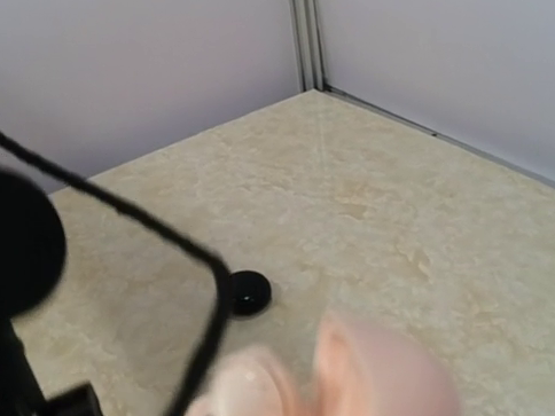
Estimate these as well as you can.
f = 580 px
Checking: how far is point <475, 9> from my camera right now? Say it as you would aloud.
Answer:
six hundred eighty-two millimetres
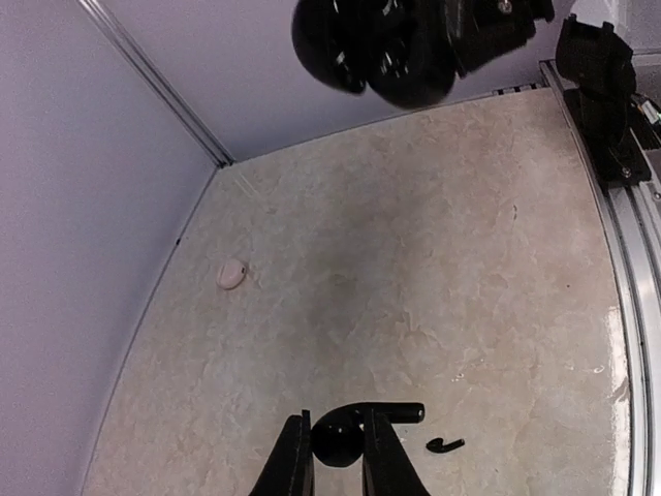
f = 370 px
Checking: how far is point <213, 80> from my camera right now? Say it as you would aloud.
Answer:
six hundred eighty-five millimetres
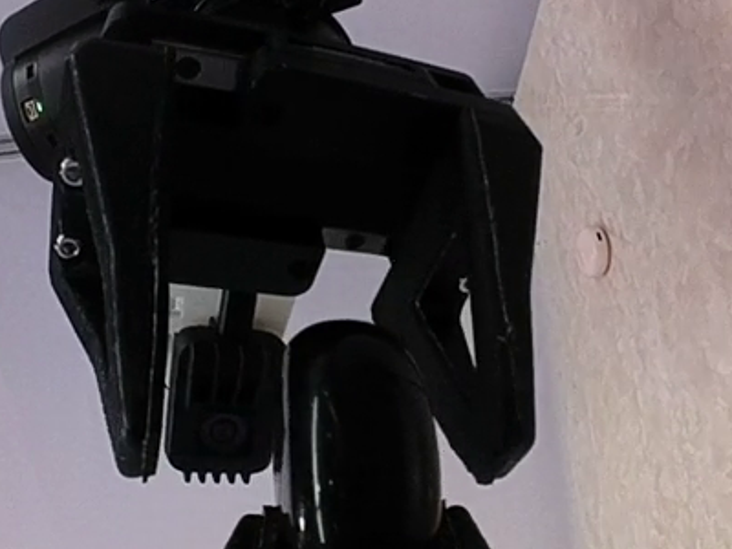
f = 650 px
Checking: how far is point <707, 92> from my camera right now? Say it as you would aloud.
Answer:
three hundred seventy millimetres
